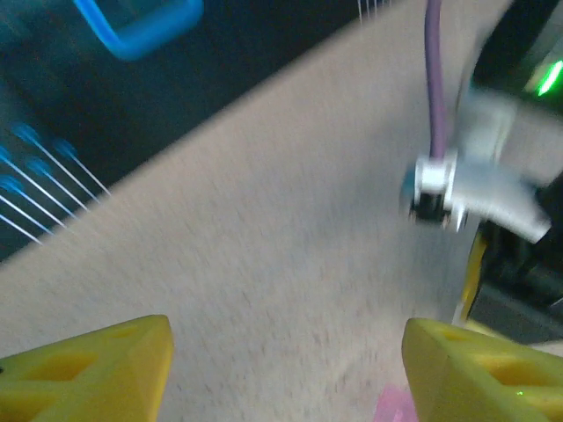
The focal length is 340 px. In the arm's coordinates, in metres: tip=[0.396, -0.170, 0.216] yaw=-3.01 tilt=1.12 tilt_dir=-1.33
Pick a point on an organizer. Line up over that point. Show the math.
Organizer: pixel (396, 407)
Where the gripper would land: (347, 417)
Offset right in the picture ≈ 0.037 m
Offset up in the picture ≈ 0.005 m
Picture right, in the arm's axes = (cos(yaw), sin(yaw)) = (cos(-3.01), sin(-3.01)) = (-0.991, -0.131)
Picture up, in the arm's axes = (-sin(yaw), cos(yaw)) = (0.131, -0.991)
Move = offset right × picture right + offset up × picture up = 0.037 × (-0.991, -0.131) + 0.005 × (0.131, -0.991) = (-0.036, -0.010) m
New position = tip + move = (0.396, -0.170) + (-0.036, -0.010) = (0.360, -0.180) m
Distance to move = √((-0.036)² + (-0.010)²) = 0.037 m
Already lined up (within 0.02 m)? 0.037 ≥ 0.02, so no
